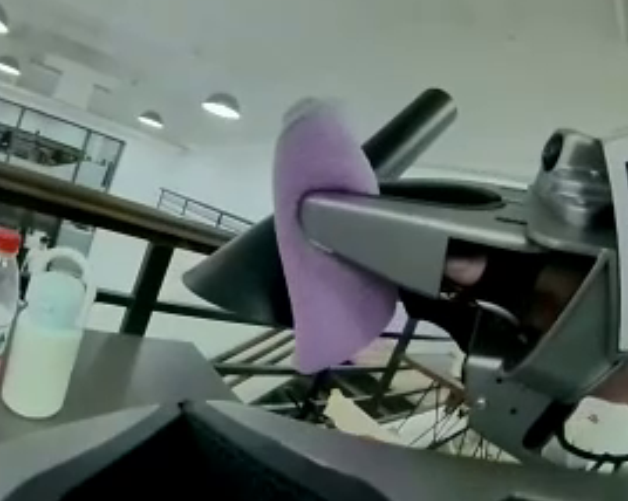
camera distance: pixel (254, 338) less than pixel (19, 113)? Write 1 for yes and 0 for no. 1
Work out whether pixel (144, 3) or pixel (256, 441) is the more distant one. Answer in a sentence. I think pixel (144, 3).
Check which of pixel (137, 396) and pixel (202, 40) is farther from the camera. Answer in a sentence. I think pixel (202, 40).
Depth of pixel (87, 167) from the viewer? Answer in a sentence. The depth is 5.63 m.
